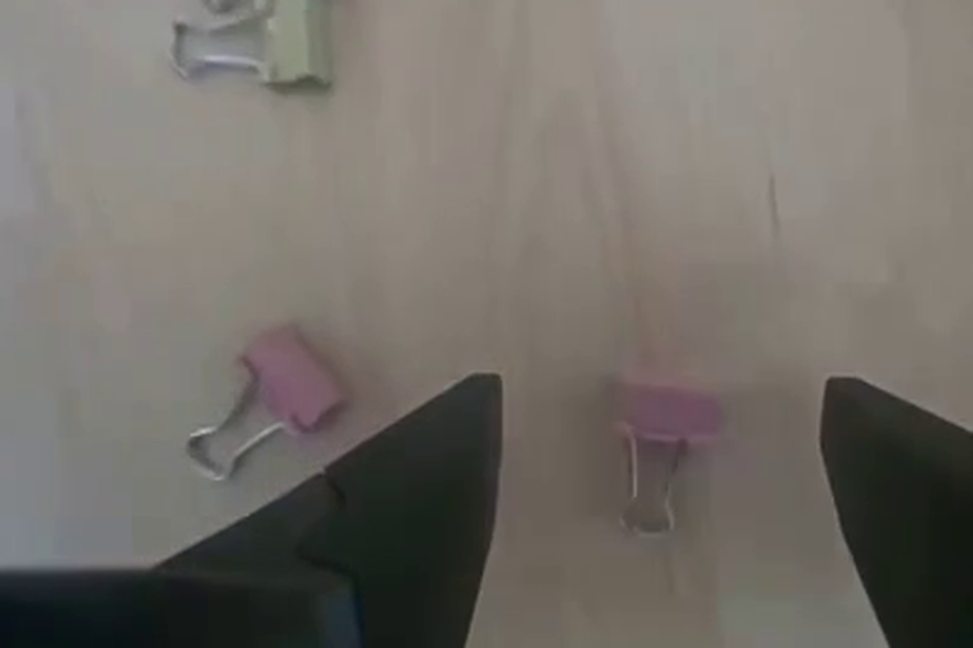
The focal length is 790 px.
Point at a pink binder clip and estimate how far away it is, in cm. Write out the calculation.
Position in the image: (293, 386)
Edges: (192, 462), (318, 358)
Apparent size = √((318 - 192)² + (462 - 358)²) = 163 px
Physical size ≈ 2.5 cm
Distance = focal length × physical size / apparent size = 790 × 2.5 / 163 = 12.1 cm
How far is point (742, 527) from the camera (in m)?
0.12
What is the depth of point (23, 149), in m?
0.12
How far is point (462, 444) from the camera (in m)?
0.08
